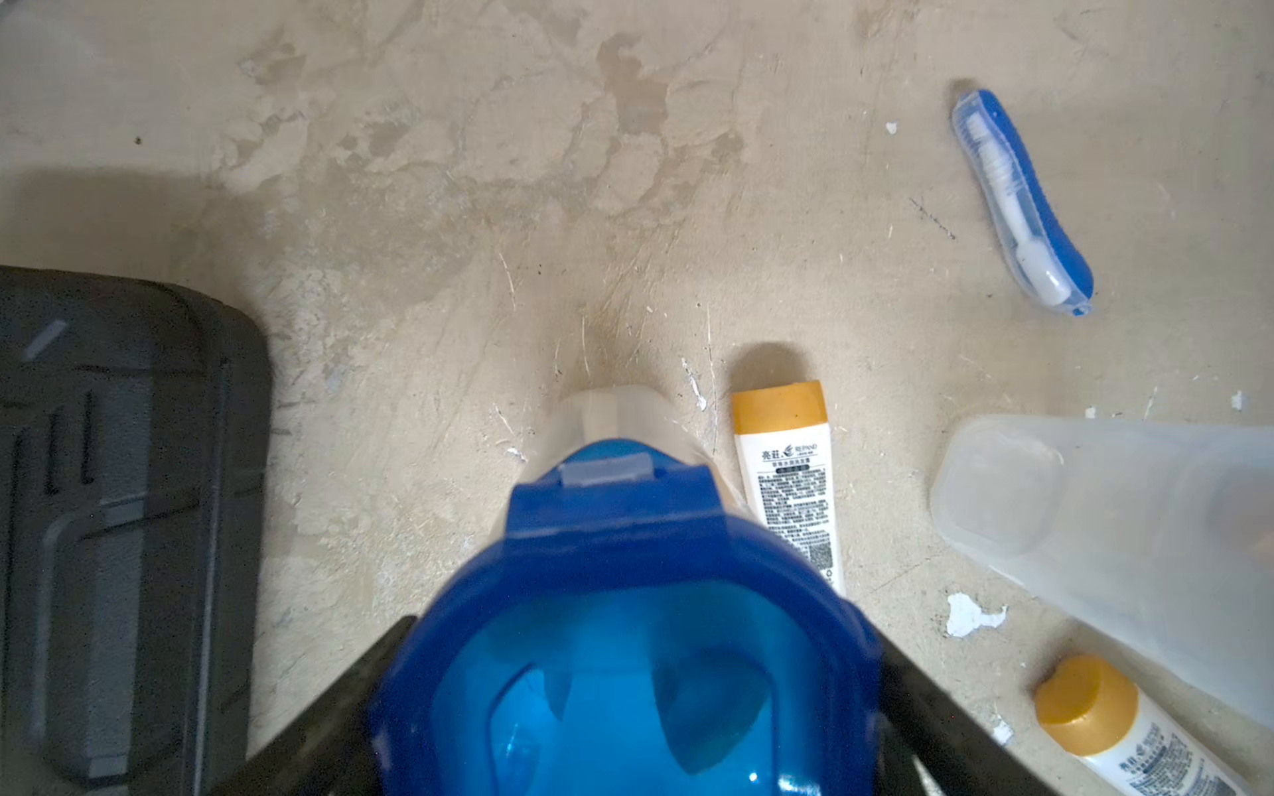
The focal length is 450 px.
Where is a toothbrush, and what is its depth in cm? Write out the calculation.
Pixel: (1032, 253)
Opposite edges: (970, 114), (1057, 304)
Apparent span = √((1057 − 970)² + (304 − 114)²) = 209 px
Actual span ≈ 9.3 cm
Distance from the camera = focal length × actual span / apparent span = 450 × 9.3 / 209 = 20.0 cm
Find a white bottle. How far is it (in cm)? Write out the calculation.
Pixel: (780, 416)
Opposite edges: (746, 495), (832, 487)
Apparent span = √((832 − 746)² + (495 − 487)²) = 86 px
Actual span ≈ 3.8 cm
Distance from the camera = focal length × actual span / apparent span = 450 × 3.8 / 86 = 19.9 cm
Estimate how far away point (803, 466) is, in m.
0.197
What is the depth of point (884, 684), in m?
0.078
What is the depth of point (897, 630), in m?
0.223
